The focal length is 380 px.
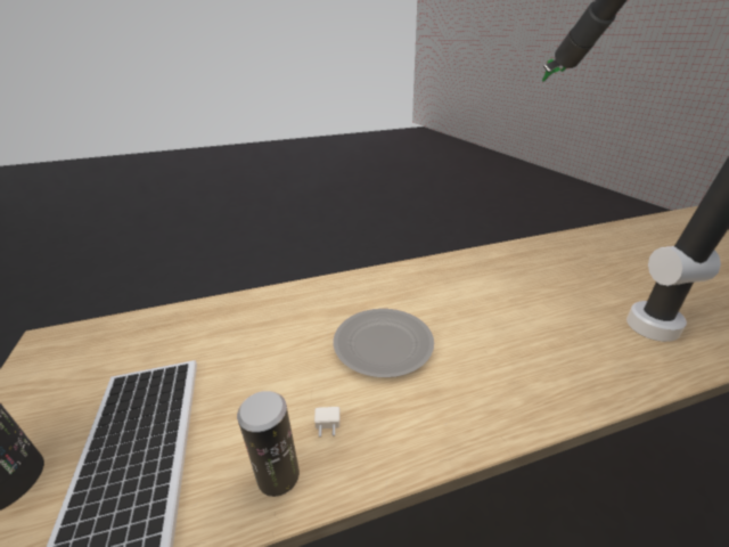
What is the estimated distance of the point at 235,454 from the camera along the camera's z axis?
51.4cm

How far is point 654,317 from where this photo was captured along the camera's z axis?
678 millimetres

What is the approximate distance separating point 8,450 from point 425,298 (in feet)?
2.204

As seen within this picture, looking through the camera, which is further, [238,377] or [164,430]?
[238,377]

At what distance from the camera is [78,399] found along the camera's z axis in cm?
59.9

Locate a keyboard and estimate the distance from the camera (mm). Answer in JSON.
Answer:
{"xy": [131, 464], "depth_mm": 488}

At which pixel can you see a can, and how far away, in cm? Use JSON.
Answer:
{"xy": [269, 442], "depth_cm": 40.8}

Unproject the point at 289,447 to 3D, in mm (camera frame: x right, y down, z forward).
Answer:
(-85, 199, 438)

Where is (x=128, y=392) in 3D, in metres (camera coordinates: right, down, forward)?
(-0.362, 0.182, 0.586)

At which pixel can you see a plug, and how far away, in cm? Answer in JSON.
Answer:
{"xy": [327, 418], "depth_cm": 53.8}

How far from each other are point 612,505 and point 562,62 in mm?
1120

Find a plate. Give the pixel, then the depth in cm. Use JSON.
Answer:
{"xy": [383, 342], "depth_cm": 68.7}

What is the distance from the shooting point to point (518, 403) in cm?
57.3

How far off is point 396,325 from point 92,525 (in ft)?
1.656

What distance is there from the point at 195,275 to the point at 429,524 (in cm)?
164.2

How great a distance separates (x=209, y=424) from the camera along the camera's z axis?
55.5 cm

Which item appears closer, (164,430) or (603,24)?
(164,430)

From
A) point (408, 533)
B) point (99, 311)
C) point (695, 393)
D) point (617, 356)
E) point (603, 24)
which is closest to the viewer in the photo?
point (695, 393)

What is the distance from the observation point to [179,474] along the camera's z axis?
47.9cm

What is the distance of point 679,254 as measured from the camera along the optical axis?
1.996ft

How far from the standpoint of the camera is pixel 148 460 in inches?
19.42
